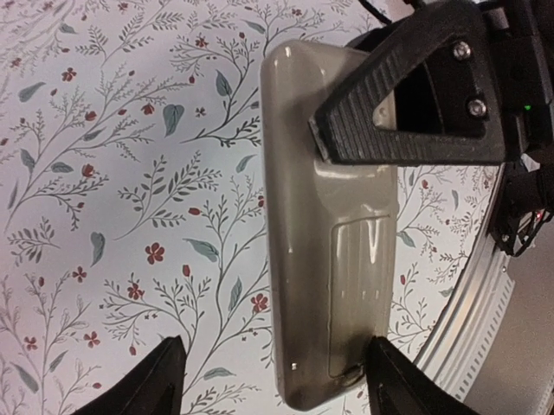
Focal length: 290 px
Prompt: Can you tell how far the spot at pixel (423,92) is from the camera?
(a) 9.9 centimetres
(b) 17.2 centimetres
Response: a

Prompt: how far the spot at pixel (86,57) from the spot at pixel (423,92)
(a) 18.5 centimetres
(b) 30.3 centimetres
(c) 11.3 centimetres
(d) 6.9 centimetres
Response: b

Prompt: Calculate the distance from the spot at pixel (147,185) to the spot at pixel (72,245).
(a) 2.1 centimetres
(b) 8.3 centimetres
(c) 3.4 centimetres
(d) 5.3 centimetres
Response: b

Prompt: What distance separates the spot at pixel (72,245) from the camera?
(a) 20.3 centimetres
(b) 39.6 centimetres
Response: a

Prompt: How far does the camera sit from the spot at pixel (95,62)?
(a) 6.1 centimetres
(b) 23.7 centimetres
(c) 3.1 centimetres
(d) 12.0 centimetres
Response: b

